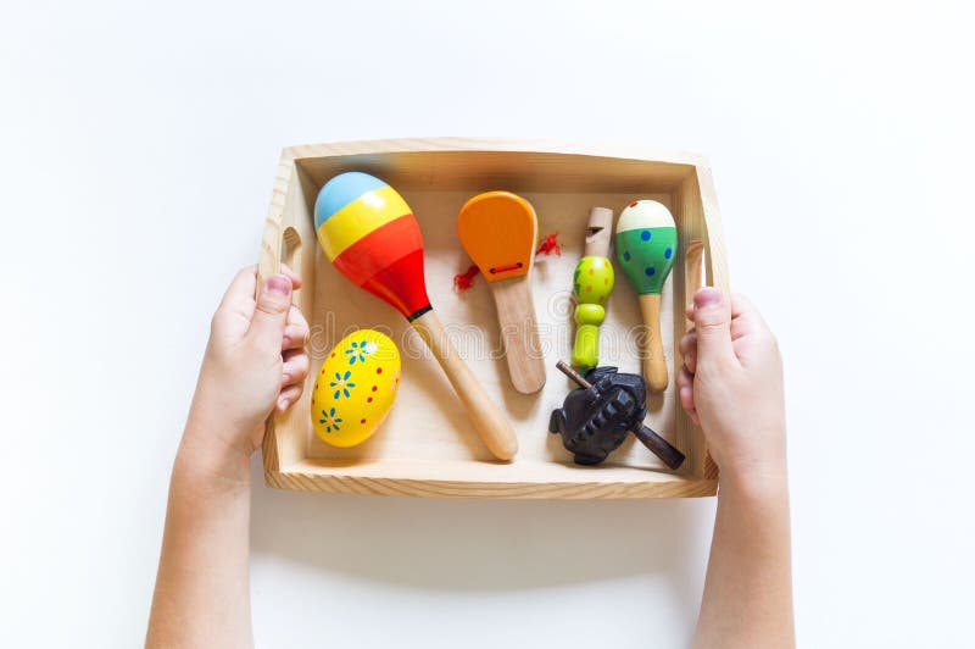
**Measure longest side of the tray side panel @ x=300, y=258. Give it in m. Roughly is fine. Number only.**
0.18

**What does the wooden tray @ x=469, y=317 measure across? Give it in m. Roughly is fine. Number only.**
0.29

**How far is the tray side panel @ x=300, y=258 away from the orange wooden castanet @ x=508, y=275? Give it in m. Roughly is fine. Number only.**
0.12

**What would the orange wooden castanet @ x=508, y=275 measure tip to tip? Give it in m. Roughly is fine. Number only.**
0.12

